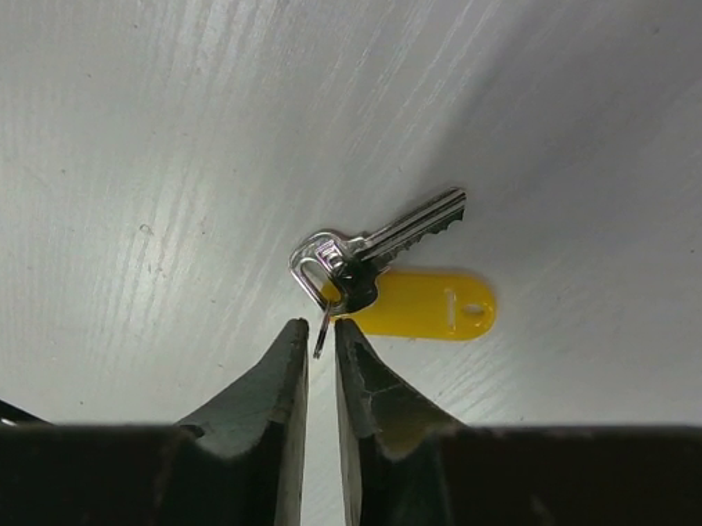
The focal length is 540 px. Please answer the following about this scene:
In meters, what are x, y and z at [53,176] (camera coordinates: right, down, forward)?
(-0.085, -0.025, 0.151)

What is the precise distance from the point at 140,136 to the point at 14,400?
0.178m

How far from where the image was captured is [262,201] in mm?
140

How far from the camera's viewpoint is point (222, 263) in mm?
158

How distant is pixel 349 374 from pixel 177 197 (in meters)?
0.075

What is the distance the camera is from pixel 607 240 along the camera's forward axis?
12.6 centimetres

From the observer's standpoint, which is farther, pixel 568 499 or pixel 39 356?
pixel 39 356

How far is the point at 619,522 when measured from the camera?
0.031 meters

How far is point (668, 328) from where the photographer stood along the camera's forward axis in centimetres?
13.8

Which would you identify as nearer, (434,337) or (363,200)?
(363,200)

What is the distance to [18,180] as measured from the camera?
15.5 centimetres

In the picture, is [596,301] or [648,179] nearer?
[648,179]

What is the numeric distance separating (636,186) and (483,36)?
4.6cm

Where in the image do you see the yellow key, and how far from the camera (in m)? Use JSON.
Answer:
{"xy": [432, 305], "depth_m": 0.148}

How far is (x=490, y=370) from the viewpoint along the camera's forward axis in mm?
161

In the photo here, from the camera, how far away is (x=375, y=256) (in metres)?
0.143

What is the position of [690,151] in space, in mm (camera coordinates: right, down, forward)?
(68, -22, 110)
